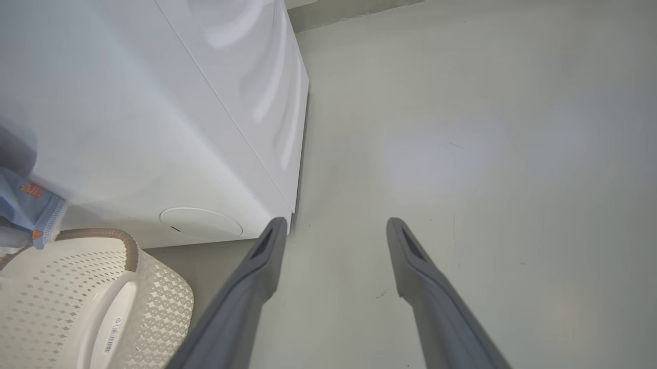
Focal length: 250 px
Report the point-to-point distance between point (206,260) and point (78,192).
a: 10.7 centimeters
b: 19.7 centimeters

b

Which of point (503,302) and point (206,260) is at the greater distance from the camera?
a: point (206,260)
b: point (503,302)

a

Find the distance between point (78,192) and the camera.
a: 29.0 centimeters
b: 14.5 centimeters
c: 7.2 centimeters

a

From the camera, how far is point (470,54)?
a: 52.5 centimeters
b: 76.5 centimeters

a

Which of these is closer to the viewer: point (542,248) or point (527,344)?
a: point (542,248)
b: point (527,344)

b

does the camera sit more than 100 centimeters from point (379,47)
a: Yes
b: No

b

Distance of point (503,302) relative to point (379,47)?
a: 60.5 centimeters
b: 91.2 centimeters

a

